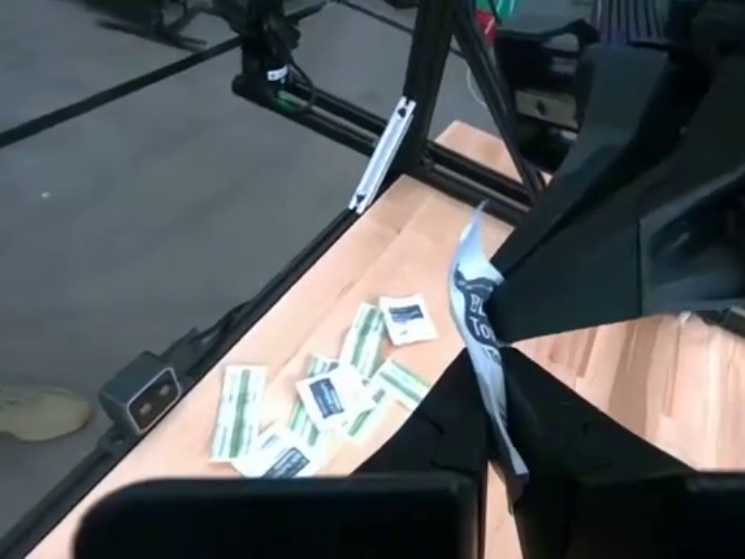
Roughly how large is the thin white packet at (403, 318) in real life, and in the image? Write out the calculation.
Actual size ≈ 5.0 cm
Opposite edges: (385, 325), (428, 311)
Apparent size = sqrt((428 - 385)^2 + (325 - 311)^2) = 45 px
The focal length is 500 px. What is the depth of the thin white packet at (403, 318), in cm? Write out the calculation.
Distance from the camera = focal length * actual size / apparent size = 500 * 5.0 / 45 = 55.6 cm
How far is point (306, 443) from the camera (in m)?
0.422
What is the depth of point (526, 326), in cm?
10.8
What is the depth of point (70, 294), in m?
1.404
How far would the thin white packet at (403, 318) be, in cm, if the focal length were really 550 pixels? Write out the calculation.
Distance from the camera = focal length * actual size / apparent size = 550 * 5.0 / 45 = 61.1 cm
